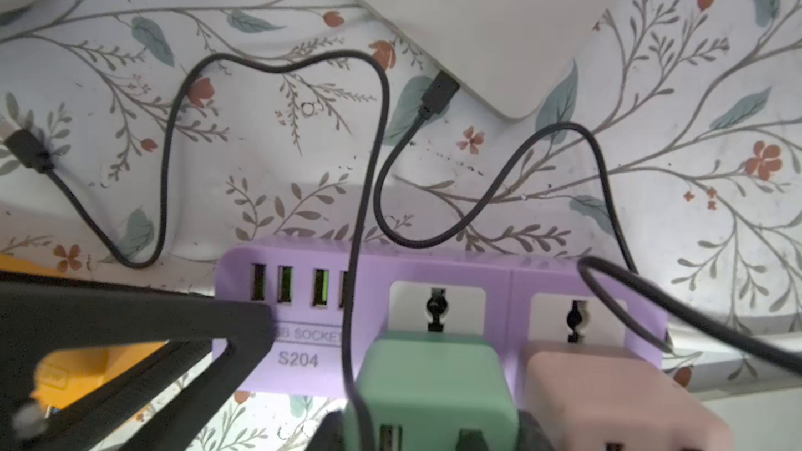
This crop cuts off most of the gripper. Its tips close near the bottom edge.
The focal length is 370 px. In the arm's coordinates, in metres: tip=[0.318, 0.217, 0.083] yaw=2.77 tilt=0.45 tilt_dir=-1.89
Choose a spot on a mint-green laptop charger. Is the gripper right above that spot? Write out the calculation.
Mint-green laptop charger: at (432, 389)
Going straight down, the gripper lands at: (431, 437)
Offset right in the image ≈ 0.000 m
Offset up in the image ≈ 0.013 m
Image right, in the arm's axes = (cos(yaw), sin(yaw)) = (cos(2.77), sin(2.77)) = (-0.932, 0.363)
Image up, in the arm's axes = (-sin(yaw), cos(yaw)) = (-0.363, -0.932)
Move = offset right · image right + offset up · image up = 0.000 · (-0.932, 0.363) + 0.013 · (-0.363, -0.932) = (-0.005, -0.012) m
Goal = tip + move = (0.318, 0.217) + (-0.005, -0.012) = (0.313, 0.205) m
Length of the move = √((-0.005)² + (-0.012)²) = 0.013 m
Lined up (within 0.02 m)? 0.013 < 0.02, so yes
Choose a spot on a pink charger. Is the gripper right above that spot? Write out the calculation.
Pink charger: at (621, 434)
Going straight down, the gripper lands at: (431, 437)
Offset right in the image ≈ 0.047 m
Offset up in the image ≈ 0.002 m
Image right, in the arm's axes = (cos(yaw), sin(yaw)) = (cos(2.77), sin(2.77)) = (-0.932, 0.363)
Image up, in the arm's axes = (-sin(yaw), cos(yaw)) = (-0.363, -0.932)
Move = offset right · image right + offset up · image up = 0.047 · (-0.932, 0.363) + 0.002 · (-0.363, -0.932) = (-0.045, 0.015) m
Goal = tip + move = (0.318, 0.217) + (-0.045, 0.015) = (0.273, 0.232) m
Length of the move = √((-0.045)² + 0.015²) = 0.047 m
Lined up (within 0.02 m)? 0.047 ≥ 0.02, so no
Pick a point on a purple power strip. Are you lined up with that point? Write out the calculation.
Purple power strip: at (501, 273)
Going straight down, the gripper lands at: (431, 437)
Offset right in the image ≈ 0.023 m
Offset up in the image ≈ 0.035 m
Image right, in the arm's axes = (cos(yaw), sin(yaw)) = (cos(2.77), sin(2.77)) = (-0.932, 0.363)
Image up, in the arm's axes = (-sin(yaw), cos(yaw)) = (-0.363, -0.932)
Move = offset right · image right + offset up · image up = 0.023 · (-0.932, 0.363) + 0.035 · (-0.363, -0.932) = (-0.034, -0.024) m
Goal = tip + move = (0.318, 0.217) + (-0.034, -0.024) = (0.284, 0.193) m
Length of the move = √((-0.034)² + (-0.024)²) = 0.042 m
Lined up (within 0.02 m)? 0.042 ≥ 0.02, so no
